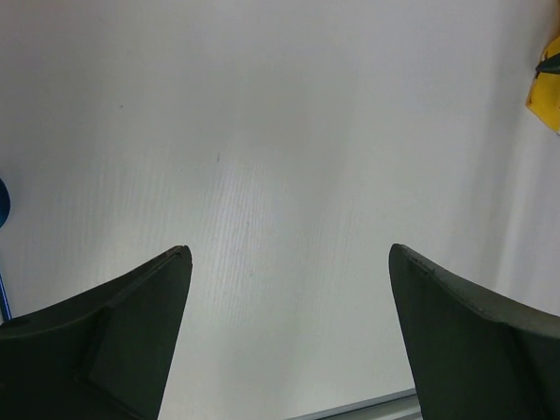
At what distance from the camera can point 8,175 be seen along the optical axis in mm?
253

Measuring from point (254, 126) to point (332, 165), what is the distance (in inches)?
3.74

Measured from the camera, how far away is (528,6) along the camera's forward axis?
0.493 m

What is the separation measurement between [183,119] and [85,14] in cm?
9.7

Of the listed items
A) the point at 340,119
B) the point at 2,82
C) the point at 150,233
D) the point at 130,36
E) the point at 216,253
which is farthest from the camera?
the point at 340,119

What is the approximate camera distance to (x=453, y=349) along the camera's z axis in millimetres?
89

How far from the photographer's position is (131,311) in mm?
95

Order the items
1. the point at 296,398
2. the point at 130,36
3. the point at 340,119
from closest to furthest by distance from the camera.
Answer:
1. the point at 130,36
2. the point at 340,119
3. the point at 296,398

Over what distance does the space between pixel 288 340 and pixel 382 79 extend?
0.295 meters

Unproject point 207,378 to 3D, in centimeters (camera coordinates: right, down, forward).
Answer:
(-6.9, 16.1, 35.2)

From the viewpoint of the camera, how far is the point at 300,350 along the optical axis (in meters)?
0.399

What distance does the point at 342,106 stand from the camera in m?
0.372

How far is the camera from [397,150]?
41.7 centimetres

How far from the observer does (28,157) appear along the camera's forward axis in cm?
25.7

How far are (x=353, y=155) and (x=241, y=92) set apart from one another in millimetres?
138

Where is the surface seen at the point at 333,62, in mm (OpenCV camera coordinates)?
(53, -145, 359)

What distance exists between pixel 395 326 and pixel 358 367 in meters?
0.070

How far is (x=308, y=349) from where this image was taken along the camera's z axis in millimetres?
404

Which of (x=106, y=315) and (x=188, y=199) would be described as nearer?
(x=106, y=315)

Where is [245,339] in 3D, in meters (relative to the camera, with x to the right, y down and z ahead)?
(-0.034, 0.127, 0.363)

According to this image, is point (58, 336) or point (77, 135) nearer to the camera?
point (58, 336)

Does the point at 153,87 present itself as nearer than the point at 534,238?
Yes
